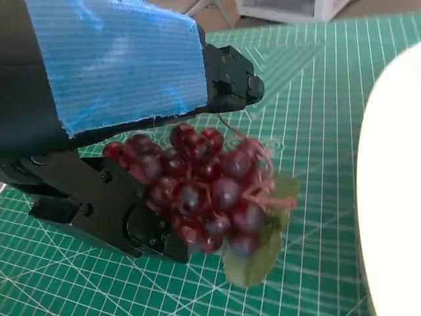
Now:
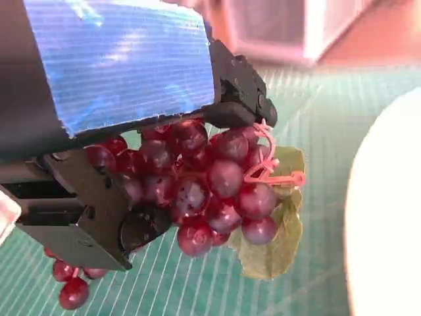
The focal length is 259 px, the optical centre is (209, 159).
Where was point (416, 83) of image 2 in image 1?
out of view
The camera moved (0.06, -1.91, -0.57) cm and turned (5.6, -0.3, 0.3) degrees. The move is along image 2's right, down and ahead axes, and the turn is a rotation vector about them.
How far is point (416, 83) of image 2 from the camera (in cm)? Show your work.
In image 1: out of view, so can't triangulate
Estimated depth ≈ 25.4 cm
